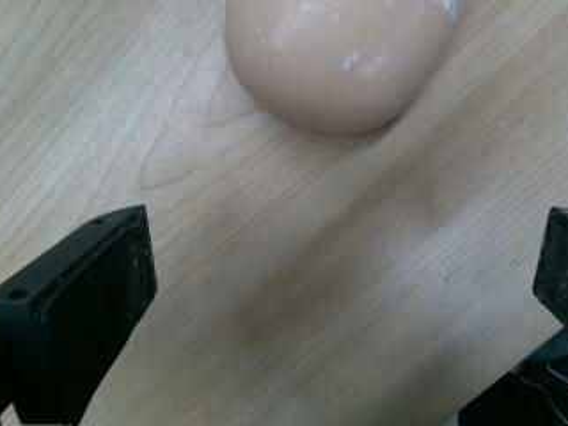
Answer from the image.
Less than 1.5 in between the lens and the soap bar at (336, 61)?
No
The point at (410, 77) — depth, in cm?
9.3 cm
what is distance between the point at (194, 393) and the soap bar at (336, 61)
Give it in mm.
115 mm
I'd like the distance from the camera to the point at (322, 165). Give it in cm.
11.9 cm
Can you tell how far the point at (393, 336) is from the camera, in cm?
12.7 cm
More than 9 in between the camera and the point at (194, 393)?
No
